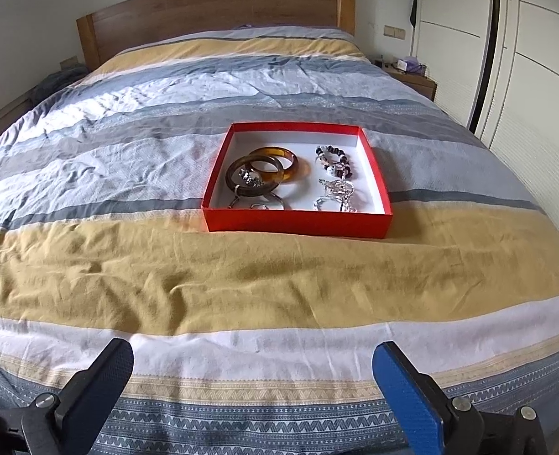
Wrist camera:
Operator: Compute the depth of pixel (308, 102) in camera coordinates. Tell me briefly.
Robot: 24.2 inches, roughly.
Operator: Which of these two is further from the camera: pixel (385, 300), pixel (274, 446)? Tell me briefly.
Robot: Pixel (385, 300), by depth.
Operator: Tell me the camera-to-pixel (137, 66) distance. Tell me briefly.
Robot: 45.6 inches from the camera.
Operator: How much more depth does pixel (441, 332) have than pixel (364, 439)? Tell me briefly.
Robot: The gap is 2.6 inches.
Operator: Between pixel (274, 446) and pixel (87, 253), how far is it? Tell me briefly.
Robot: My estimate is 11.3 inches.
